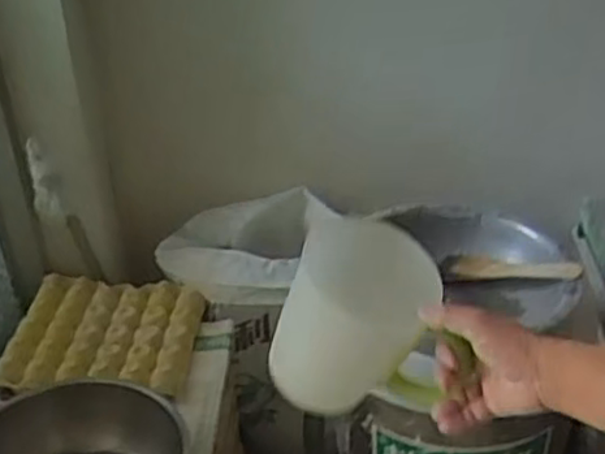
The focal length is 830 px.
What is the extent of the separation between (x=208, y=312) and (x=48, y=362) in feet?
0.93

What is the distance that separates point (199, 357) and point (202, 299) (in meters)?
0.13

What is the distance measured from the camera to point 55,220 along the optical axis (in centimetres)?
136.1

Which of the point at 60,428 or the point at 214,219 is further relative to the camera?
the point at 214,219

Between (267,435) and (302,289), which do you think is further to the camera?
(267,435)

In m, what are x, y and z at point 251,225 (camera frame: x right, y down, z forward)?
(-0.094, -0.002, 1.531)

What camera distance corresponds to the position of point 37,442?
3.433ft

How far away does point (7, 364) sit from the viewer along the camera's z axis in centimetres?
122.8

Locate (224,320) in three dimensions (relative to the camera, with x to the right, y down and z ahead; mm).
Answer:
(-131, 157, 1385)

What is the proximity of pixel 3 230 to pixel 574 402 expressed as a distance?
1.10 meters

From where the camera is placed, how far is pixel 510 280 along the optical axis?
112.5cm

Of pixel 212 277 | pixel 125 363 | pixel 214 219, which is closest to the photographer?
pixel 125 363

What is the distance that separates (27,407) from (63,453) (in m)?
0.07

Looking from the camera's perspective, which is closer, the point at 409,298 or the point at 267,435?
the point at 409,298

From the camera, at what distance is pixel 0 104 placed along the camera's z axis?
1.33 m

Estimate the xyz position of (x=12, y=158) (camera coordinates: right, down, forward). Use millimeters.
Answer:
(-498, -118, 1406)

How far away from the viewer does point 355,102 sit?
54.66 inches

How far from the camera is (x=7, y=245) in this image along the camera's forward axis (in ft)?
4.76

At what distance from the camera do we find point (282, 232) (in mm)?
1573

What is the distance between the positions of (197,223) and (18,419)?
532 mm

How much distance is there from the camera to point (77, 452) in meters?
1.06

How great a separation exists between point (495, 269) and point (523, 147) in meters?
0.45

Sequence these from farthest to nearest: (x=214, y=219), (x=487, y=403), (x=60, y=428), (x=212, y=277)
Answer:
(x=214, y=219) → (x=212, y=277) → (x=60, y=428) → (x=487, y=403)
